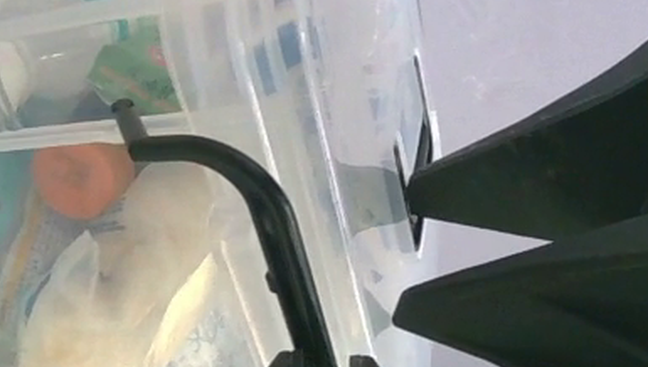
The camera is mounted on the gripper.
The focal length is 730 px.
How far is pixel (x=355, y=340) located from pixel (x=88, y=128) (m)?
Approximately 0.072 m.
What is the distance between the camera and pixel (x=88, y=128) (m)?
It's about 0.149 m away.
Find the distance between pixel (x=243, y=249) and pixel (x=69, y=19). In m, please.
They're about 0.055 m apart.
Looking at this photo, what's the depth of pixel (x=524, y=37) (m)?
About 0.669 m from the camera.
Give me the depth of pixel (x=243, y=249). In m, please.
About 0.145 m from the camera.
Could you estimate how far pixel (x=355, y=340) is from the camera (m)?
It's roughly 0.160 m from the lens.
